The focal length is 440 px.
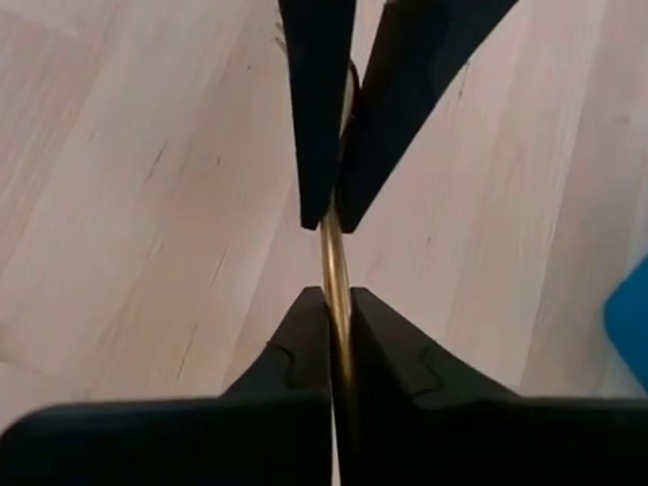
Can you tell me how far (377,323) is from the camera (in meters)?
0.084

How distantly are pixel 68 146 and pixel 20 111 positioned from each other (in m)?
0.023

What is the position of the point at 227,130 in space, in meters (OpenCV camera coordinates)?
(-0.043, -0.050, 0.191)

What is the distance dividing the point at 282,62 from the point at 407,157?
7.5 cm

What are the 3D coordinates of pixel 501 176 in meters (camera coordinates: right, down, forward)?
(0.092, -0.035, 0.234)

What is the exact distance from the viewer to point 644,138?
0.270 meters

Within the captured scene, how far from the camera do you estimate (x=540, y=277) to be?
0.769 ft

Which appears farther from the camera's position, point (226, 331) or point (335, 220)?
point (226, 331)

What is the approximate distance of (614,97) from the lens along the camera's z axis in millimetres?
266

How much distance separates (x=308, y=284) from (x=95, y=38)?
0.458 feet

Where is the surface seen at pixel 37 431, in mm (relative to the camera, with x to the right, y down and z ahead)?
(-23, 15, 33)

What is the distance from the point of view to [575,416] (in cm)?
3.6

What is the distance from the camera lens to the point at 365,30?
22.0 centimetres

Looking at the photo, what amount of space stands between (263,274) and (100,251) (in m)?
0.067

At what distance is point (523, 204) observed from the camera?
23.7 centimetres

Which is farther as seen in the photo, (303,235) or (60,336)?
(303,235)

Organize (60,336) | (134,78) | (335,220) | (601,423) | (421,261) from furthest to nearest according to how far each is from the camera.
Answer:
(421,261)
(134,78)
(60,336)
(335,220)
(601,423)

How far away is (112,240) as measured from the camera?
0.171m

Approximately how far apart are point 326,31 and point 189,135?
0.126m

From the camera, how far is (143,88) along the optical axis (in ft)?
0.597

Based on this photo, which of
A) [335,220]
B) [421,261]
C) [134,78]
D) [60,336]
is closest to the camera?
[335,220]

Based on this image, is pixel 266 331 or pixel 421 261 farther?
pixel 421 261
